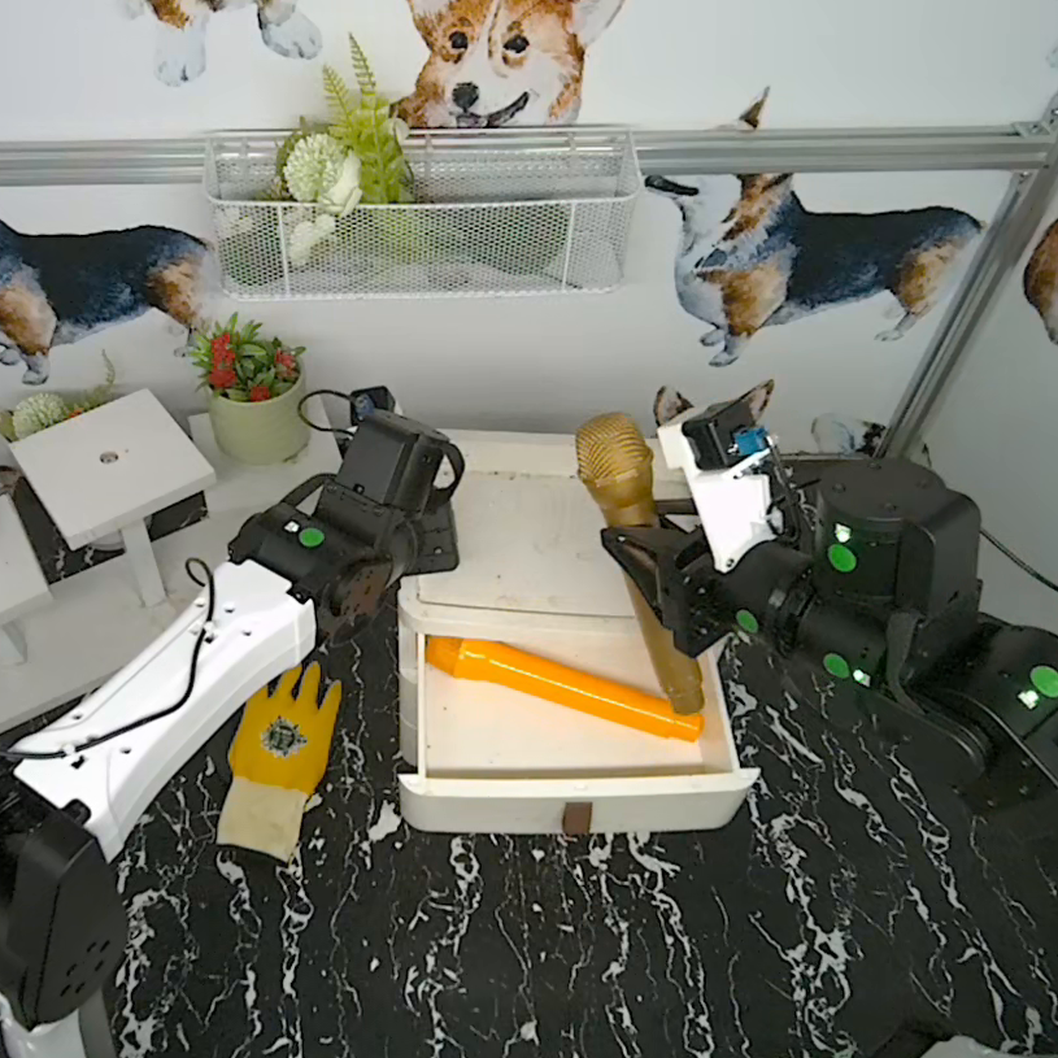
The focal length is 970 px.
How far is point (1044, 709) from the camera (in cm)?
44.5
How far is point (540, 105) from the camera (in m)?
0.930
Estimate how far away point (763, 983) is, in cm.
84.3
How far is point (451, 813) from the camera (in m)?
0.755
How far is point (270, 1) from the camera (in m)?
0.855
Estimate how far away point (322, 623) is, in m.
0.588
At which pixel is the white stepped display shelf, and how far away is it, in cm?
(113, 466), 93.0 cm
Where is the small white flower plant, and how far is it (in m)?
(34, 412), 1.073 m
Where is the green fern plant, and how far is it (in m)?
(358, 152), 0.828 m
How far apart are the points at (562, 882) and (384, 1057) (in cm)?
22.1
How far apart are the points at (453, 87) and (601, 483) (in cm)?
49.5
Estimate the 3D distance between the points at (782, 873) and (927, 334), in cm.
65.5
